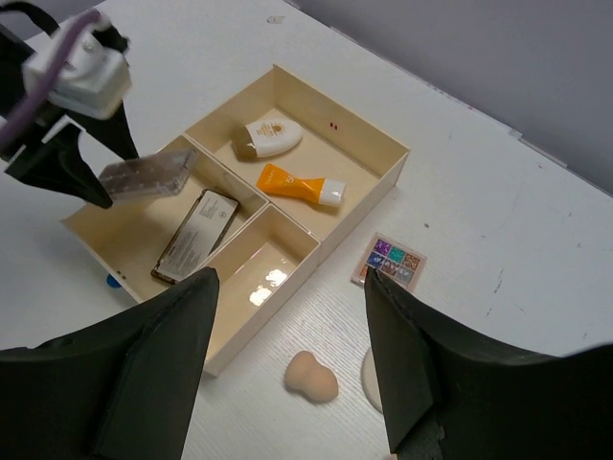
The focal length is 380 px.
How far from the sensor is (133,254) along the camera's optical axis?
45.1cm

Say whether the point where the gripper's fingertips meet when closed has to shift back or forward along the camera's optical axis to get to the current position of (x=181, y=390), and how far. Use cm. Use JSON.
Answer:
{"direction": "back", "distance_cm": 3.9}

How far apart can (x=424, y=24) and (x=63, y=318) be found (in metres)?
0.634

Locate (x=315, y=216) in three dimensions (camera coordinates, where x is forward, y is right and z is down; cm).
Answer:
(48.1, 1.1, -2.5)

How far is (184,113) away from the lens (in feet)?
1.846

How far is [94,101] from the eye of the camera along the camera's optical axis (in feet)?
0.785

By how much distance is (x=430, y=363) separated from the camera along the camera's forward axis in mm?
75

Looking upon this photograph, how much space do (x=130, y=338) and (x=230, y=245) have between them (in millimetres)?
317

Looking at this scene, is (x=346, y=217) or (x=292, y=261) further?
(x=292, y=261)

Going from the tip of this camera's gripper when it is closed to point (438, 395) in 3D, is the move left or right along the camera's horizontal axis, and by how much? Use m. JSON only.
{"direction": "right", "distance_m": 0.031}

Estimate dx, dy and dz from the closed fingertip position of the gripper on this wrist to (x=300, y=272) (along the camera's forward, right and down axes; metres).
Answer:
(0.247, -0.001, 0.022)

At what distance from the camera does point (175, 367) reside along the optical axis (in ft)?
0.342

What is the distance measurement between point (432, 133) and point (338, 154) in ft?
0.492

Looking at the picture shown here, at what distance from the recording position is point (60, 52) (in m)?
0.221

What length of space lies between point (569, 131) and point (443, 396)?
0.603 meters

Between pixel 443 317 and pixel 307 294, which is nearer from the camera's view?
pixel 443 317

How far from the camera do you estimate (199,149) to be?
44.2cm

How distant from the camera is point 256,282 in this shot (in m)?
0.440

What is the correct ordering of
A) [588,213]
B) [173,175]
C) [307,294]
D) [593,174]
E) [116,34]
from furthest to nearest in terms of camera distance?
1. [593,174]
2. [588,213]
3. [307,294]
4. [173,175]
5. [116,34]

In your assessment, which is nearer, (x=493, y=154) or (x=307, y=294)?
(x=307, y=294)

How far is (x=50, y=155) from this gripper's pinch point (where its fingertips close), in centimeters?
26.5

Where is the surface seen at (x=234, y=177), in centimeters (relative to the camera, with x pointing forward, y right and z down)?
(42.8, -8.3, -6.6)

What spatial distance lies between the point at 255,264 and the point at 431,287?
21.2cm

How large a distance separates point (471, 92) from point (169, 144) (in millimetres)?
463

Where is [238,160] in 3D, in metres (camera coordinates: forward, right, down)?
(0.519, -0.095, -0.104)

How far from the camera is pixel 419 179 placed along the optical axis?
51.7cm

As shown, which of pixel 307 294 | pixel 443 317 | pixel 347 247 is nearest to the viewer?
pixel 443 317
